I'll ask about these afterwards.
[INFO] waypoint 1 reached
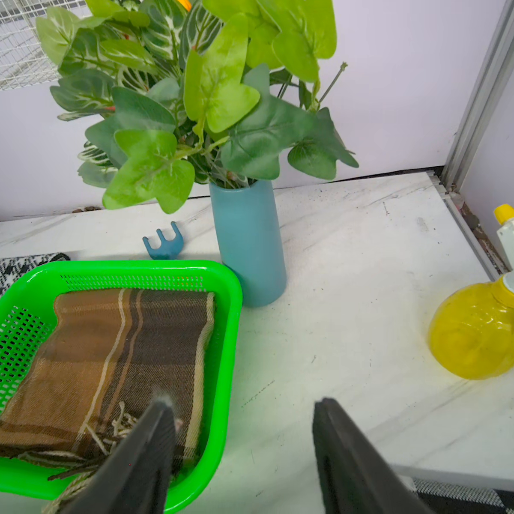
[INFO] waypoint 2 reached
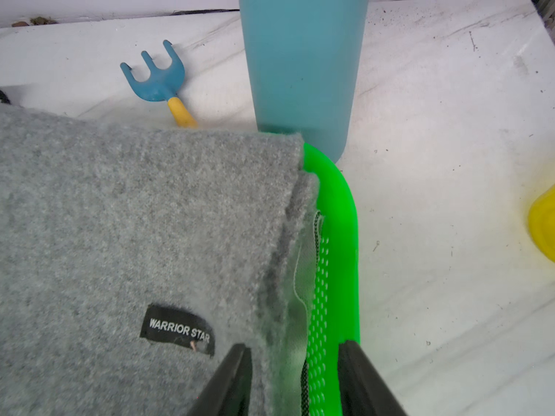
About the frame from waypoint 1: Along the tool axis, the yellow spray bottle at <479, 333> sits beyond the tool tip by 182 mm.
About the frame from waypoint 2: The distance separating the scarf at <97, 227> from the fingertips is 139 mm.
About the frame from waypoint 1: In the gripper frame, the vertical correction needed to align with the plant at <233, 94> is 90 mm up.
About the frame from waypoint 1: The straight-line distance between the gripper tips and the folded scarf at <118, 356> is 361 mm.
